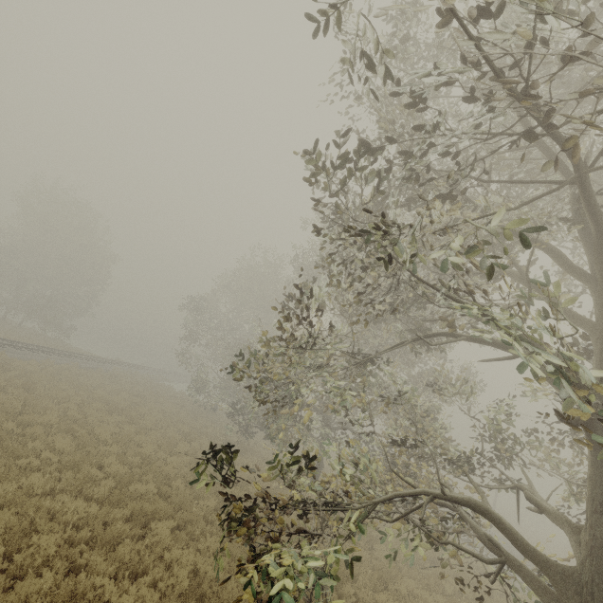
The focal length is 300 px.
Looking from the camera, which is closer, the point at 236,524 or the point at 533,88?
the point at 533,88

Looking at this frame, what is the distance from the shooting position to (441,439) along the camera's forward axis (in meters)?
8.45

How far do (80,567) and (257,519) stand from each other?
4.24 metres

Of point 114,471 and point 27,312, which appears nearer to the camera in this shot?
point 114,471

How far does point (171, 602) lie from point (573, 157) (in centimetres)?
962

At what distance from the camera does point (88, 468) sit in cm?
921

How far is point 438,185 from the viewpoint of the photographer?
247cm

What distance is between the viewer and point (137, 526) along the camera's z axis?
7.65 m

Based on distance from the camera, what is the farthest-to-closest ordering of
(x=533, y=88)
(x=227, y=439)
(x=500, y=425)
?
(x=227, y=439)
(x=500, y=425)
(x=533, y=88)

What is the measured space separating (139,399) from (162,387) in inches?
483

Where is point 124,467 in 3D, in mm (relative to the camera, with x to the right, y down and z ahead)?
(-5774, 5443, 9895)

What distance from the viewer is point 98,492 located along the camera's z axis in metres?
8.60

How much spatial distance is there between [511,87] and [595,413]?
4.83 meters

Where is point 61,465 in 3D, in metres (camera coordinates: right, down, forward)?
(-7.28, 4.99, 9.17)

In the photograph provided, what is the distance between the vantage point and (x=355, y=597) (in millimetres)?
8757

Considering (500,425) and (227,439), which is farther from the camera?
(227,439)

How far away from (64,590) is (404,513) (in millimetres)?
5656

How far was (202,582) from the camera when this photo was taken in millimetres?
6405

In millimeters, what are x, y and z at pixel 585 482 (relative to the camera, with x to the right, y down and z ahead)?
(7100, 4518, 7598)

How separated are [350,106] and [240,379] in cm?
756

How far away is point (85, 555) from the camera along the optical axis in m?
6.14

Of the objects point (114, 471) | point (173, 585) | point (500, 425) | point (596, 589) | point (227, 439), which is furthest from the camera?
point (227, 439)
